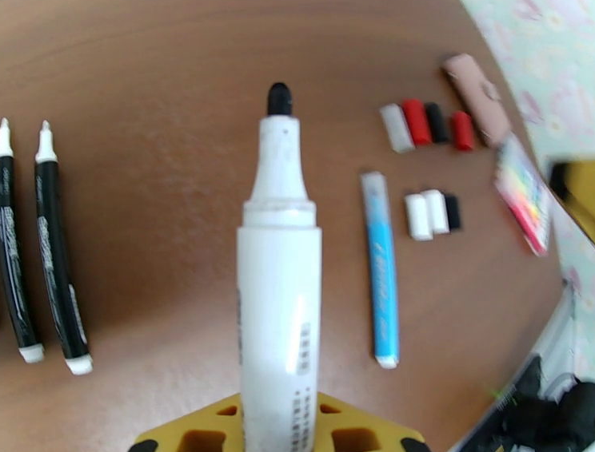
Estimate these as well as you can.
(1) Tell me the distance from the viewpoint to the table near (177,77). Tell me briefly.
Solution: The z-distance from the camera to the table near (177,77) is 19.0 cm.
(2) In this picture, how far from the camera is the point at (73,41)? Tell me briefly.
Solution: In camera coordinates, the point at (73,41) has a depth of 16.0 cm.
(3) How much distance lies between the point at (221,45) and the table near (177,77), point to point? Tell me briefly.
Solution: The distance separating the point at (221,45) and the table near (177,77) is roughly 4.3 cm.
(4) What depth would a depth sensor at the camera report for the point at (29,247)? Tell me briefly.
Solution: Measured from the camera, the point at (29,247) is 13.9 cm away.
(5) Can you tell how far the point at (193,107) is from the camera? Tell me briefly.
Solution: The distance from the camera to the point at (193,107) is 19.2 cm.
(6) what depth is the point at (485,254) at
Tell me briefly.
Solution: From where the picture was taken, the point at (485,254) is about 29.8 cm away.
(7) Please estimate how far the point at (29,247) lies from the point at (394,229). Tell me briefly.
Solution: The straight-line distance between the point at (29,247) and the point at (394,229) is 24.3 cm.
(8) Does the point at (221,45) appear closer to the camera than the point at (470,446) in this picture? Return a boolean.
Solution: true
